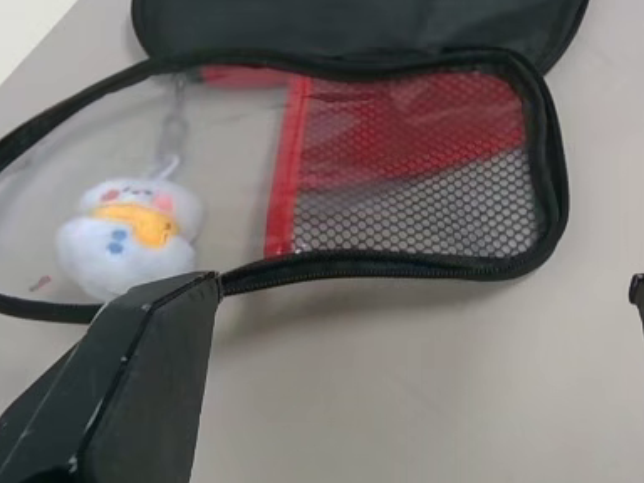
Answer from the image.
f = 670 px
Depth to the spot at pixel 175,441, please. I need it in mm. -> About 82 mm
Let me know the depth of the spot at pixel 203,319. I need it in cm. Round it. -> About 10 cm
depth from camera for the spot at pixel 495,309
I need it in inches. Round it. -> About 9 in
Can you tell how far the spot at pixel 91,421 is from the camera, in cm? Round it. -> About 6 cm
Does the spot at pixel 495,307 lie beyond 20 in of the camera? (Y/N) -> N
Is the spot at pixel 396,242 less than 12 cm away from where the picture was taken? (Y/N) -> N
